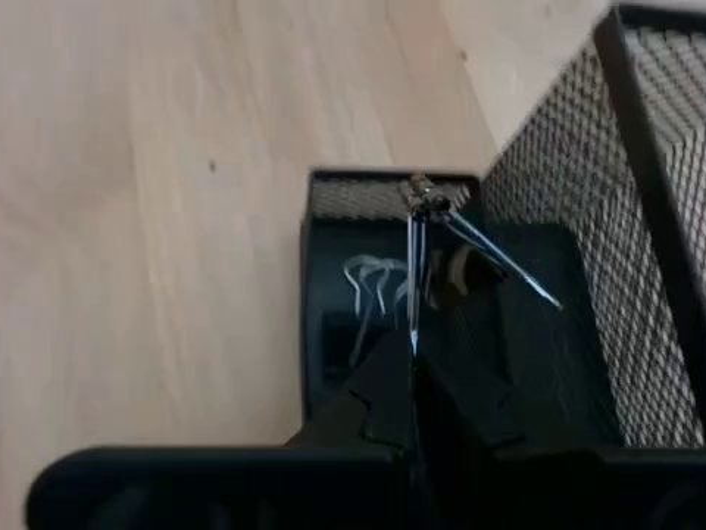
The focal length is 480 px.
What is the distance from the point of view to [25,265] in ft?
0.489

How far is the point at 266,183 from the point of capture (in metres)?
0.173

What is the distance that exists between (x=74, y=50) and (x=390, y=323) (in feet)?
0.507

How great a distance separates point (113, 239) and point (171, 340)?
3.9cm

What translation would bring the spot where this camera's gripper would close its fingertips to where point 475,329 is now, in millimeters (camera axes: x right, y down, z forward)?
(25, 1, 38)

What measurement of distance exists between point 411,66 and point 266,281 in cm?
11.3

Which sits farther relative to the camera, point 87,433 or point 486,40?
point 486,40

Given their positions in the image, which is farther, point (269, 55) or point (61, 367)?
point (269, 55)

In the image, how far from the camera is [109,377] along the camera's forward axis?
0.466ft

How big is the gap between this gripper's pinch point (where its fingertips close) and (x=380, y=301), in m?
0.050

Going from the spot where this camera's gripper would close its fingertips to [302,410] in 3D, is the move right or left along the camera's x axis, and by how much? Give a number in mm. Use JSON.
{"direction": "left", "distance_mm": 28}

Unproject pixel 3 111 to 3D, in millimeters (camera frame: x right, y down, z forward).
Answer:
(-121, -53, 166)

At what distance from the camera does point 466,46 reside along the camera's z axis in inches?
8.37

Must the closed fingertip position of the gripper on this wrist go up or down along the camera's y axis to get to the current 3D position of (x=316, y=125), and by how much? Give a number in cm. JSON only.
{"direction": "up", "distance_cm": 7.3}

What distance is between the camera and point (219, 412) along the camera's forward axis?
0.471 feet

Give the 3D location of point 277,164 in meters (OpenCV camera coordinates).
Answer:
(-0.028, -0.037, 0.176)

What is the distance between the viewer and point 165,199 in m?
0.164

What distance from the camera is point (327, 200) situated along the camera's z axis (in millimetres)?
163

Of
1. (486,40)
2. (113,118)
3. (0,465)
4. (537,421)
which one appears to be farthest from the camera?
(486,40)

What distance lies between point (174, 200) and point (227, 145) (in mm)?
29

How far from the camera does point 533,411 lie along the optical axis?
0.066 metres

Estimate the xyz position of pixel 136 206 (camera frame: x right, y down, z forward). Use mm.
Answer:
(-73, -20, 162)

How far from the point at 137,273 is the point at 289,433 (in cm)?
7.0

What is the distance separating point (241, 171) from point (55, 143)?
2.50 inches

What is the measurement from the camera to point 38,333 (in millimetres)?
143

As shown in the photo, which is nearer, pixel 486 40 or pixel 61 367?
pixel 61 367

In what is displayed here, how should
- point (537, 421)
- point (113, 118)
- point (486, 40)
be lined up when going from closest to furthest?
point (537, 421), point (113, 118), point (486, 40)
